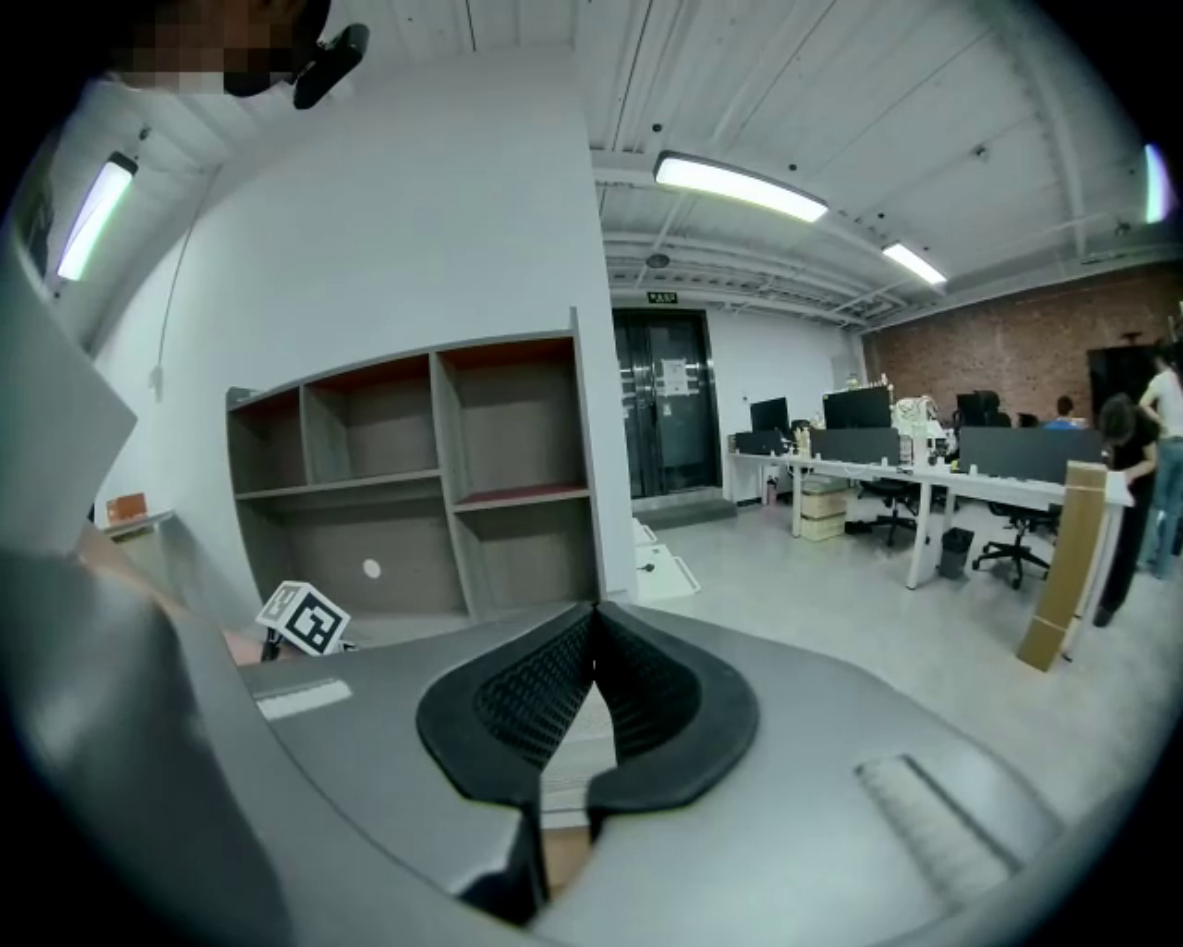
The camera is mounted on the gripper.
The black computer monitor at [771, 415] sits 270 cm from the camera.
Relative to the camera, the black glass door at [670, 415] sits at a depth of 346 cm.
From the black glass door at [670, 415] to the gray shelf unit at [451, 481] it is 330 cm.
